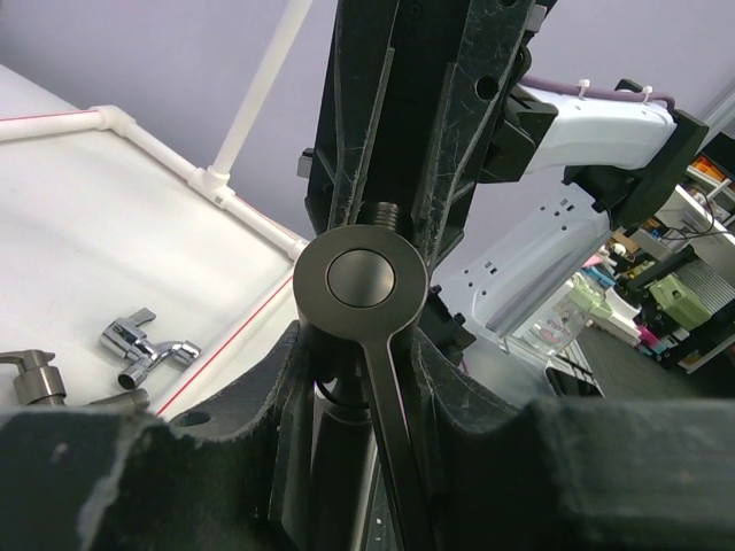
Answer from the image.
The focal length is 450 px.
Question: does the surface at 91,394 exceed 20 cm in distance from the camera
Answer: Yes

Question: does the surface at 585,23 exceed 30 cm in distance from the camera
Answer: Yes

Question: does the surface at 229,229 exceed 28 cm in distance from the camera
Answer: Yes

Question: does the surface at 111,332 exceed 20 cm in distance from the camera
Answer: Yes

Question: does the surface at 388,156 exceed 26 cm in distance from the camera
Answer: No

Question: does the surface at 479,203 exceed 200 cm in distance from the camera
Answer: No

